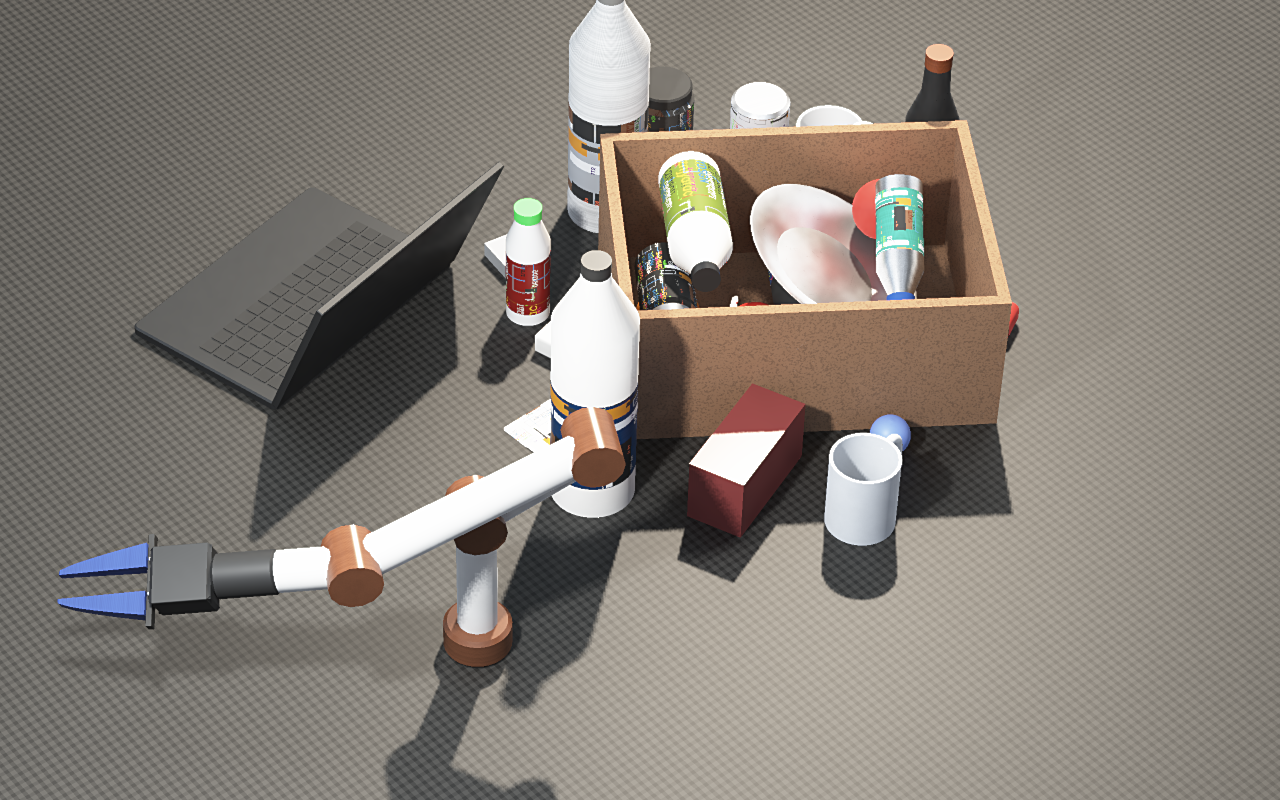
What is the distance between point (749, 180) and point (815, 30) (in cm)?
43.7

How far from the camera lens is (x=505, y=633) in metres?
3.40

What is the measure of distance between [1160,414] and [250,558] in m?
1.04

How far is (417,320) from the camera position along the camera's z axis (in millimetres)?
3775

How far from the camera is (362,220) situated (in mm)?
3876

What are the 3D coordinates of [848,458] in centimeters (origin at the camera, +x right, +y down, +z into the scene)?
(21.3, 6.0, 354.9)

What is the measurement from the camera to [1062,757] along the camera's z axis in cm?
333.9

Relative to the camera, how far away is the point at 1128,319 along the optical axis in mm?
3802

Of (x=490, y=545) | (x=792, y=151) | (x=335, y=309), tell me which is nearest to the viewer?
(x=490, y=545)

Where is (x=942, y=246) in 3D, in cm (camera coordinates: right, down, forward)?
(33.8, -17.1, 387.9)

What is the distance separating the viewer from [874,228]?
3.72 meters

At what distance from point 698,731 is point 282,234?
0.84 metres

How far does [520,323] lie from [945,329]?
48.5cm

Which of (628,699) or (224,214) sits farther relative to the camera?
(224,214)

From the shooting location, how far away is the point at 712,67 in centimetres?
411.2

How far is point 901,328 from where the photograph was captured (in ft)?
11.71

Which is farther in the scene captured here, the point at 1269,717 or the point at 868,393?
the point at 868,393
